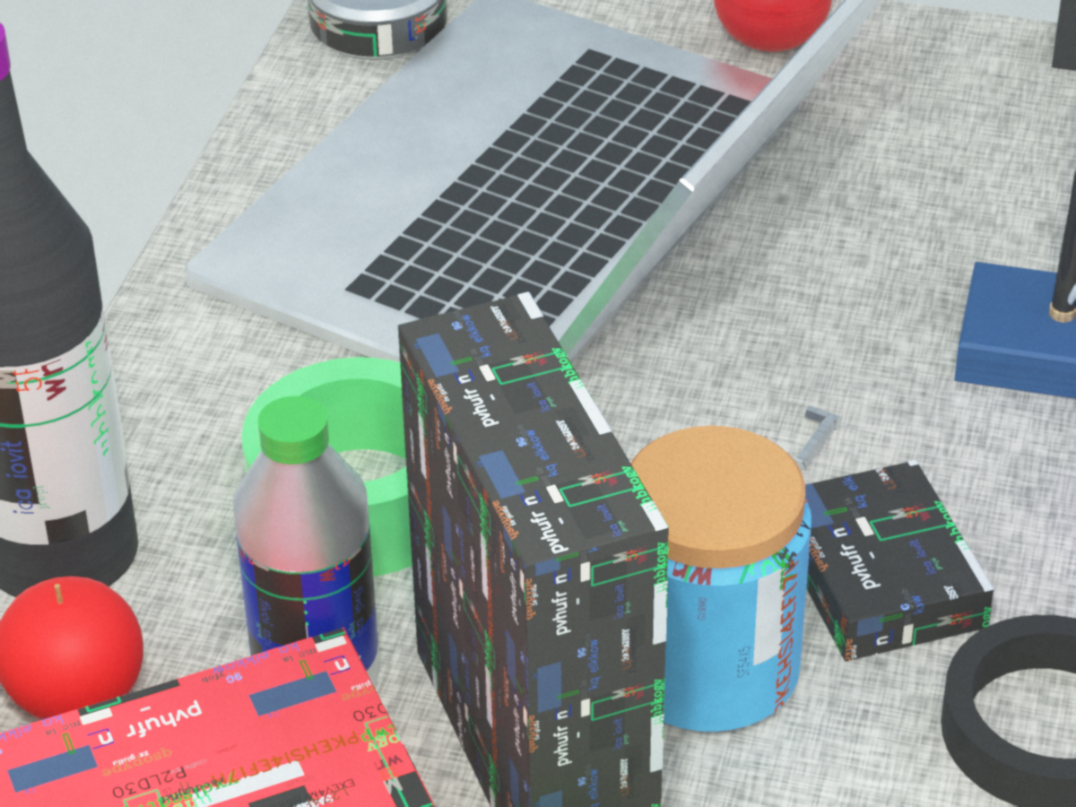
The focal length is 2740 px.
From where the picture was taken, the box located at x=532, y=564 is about one hundred five centimetres away.
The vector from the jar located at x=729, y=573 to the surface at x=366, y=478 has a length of twenty-six centimetres.
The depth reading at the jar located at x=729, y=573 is one hundred eighteen centimetres.
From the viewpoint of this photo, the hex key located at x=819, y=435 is one hundred thirty-nine centimetres away.
